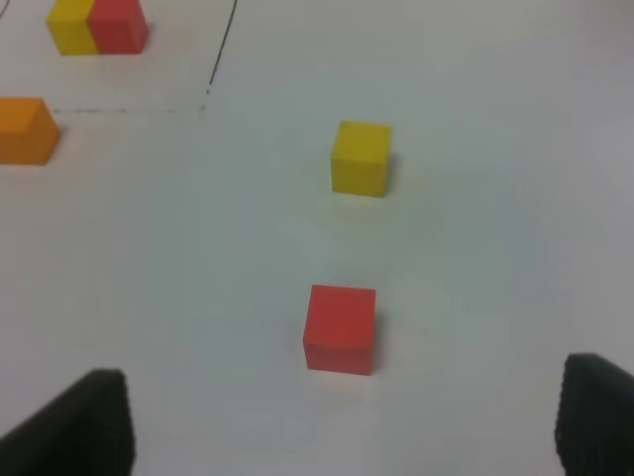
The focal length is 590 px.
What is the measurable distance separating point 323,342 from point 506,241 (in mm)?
167

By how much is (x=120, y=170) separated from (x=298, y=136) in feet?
0.499

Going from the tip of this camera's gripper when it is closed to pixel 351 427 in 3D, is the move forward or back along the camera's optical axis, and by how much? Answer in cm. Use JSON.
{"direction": "forward", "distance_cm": 23.4}

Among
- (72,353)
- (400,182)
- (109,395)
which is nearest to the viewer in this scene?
(109,395)

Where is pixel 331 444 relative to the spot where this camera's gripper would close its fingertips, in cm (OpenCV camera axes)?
(0.5, 8.7, 22.9)

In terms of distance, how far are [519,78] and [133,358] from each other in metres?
0.408

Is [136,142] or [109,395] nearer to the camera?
[109,395]

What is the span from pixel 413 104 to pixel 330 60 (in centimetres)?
10.0

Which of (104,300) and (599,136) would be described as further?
(599,136)

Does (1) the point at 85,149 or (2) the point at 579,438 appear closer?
(2) the point at 579,438

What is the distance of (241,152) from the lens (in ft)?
1.660

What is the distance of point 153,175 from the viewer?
49.5cm

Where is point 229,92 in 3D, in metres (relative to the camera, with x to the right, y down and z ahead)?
(-0.079, -0.138, 0.556)

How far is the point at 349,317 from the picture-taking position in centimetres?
36.0

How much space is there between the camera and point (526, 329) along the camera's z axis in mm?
388

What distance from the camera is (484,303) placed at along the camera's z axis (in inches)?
15.81

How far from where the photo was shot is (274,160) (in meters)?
0.498

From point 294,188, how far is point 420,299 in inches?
5.49

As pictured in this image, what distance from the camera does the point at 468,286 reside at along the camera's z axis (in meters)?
0.411

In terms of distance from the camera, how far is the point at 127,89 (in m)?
0.566

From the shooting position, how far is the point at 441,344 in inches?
15.14

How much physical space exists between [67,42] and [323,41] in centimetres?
24.8

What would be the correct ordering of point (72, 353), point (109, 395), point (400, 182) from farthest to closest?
point (400, 182) → point (72, 353) → point (109, 395)

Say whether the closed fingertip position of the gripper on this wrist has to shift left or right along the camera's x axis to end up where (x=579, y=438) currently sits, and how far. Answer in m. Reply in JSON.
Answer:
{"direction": "right", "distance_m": 0.044}

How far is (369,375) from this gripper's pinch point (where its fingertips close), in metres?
0.261

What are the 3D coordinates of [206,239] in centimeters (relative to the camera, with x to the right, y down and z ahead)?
(-8.2, -0.2, 44.9)

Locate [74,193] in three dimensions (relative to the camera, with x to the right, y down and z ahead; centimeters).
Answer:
(-19.4, -3.9, 48.6)
